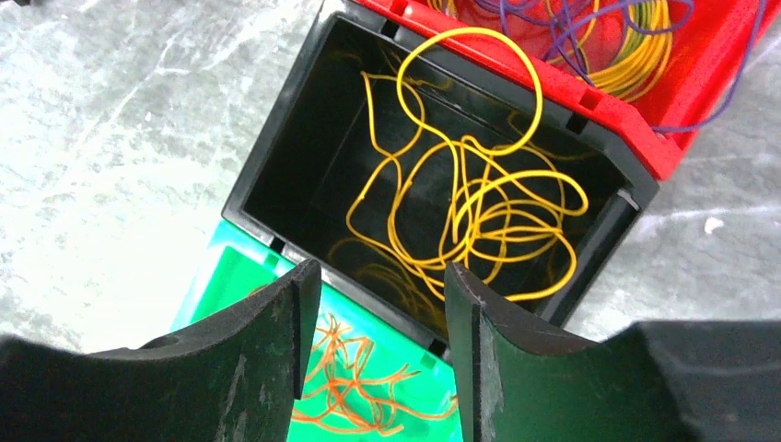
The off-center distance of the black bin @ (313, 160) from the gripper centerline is 4.5 cm left.
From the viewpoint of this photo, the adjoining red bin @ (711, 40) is 17.6 cm away.
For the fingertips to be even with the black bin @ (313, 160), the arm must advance 9.8 cm.
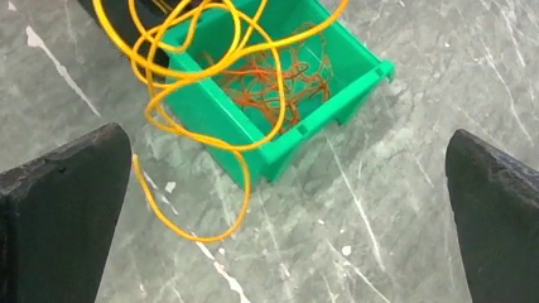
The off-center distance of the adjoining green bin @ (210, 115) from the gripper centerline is 6.5 cm left.
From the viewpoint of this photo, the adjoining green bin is 38.9 cm away.
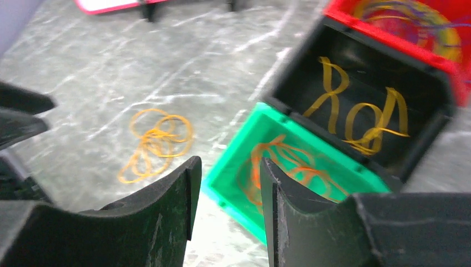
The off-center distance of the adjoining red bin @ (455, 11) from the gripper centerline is 26.5 cm right.
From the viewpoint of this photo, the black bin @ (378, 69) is 27.6 cm away.
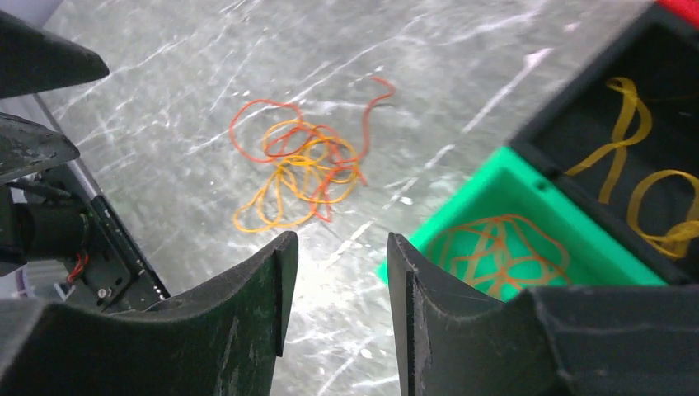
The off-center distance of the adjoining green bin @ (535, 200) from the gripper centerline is 12.3 cm right.
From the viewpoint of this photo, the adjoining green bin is 23.3 cm away.
